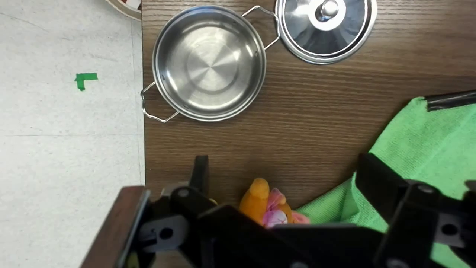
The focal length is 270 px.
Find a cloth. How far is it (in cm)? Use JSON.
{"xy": [439, 149], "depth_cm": 28.7}
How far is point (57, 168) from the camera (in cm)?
104.7
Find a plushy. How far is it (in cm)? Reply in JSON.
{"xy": [257, 204], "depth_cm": 26.8}
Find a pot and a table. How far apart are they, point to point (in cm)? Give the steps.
Pot: at (210, 67), depth ≈ 27.2 cm
Table: at (305, 119), depth ≈ 28.9 cm
Difference in the image plane ≈ 11.1 cm
Depth difference = 28.9 − 27.2 = 1.7 cm
Total distance = √(difference in the image plane² + depth difference²) = √(11.1² + 1.7²) = 11.2 cm
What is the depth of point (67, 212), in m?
1.075
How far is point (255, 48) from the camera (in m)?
0.267
